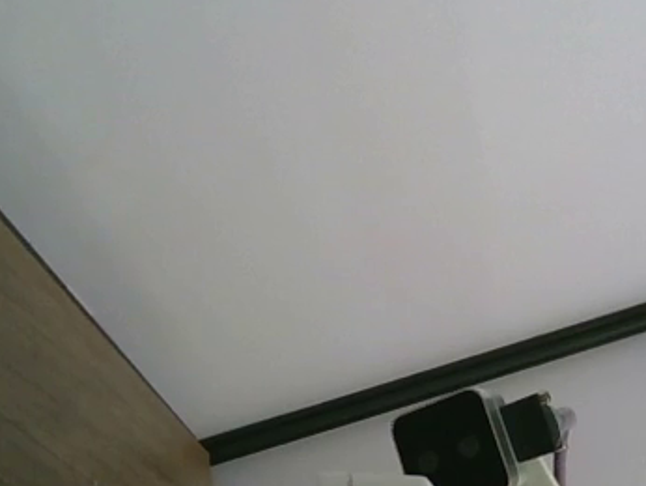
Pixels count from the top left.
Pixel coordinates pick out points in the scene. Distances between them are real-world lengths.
**Can you estimate how far the spot at (x=424, y=305) is from the spot at (x=284, y=400)?**
22.3 centimeters

**Can you estimate how far the spot at (x=68, y=178) is from the spot at (x=193, y=257)?**
14.1 centimeters

**Can you estimate how far the spot at (x=262, y=337) is from the spot at (x=234, y=180)?**
22.7 centimeters

**Is the distance from the camera to the spot at (x=284, y=400) smaller than the distance from the camera to the spot at (x=234, y=180)? Answer yes or no.**
No

**From where this photo was taken, how far away is the spot at (x=359, y=271)?**
78.5 centimeters

